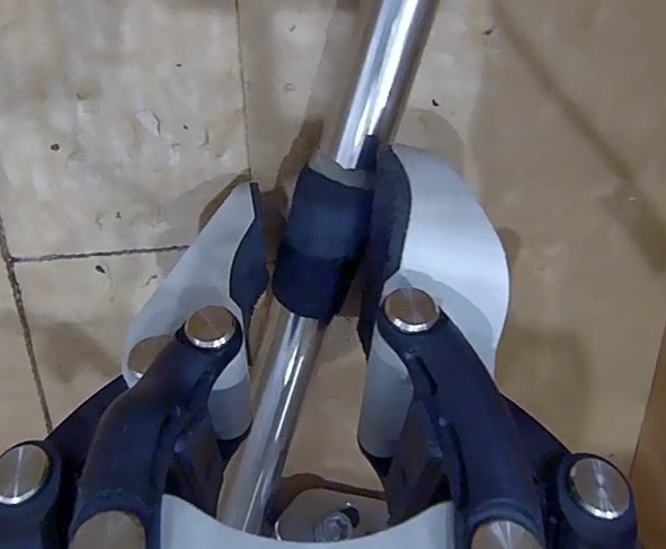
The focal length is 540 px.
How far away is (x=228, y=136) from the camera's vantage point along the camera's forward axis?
38.5 centimetres

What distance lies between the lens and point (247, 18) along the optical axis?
1.143 ft

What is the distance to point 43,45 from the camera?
346 millimetres

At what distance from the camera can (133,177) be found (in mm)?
393

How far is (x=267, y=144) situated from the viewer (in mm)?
388

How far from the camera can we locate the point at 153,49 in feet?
1.16

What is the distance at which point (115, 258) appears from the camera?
421 mm
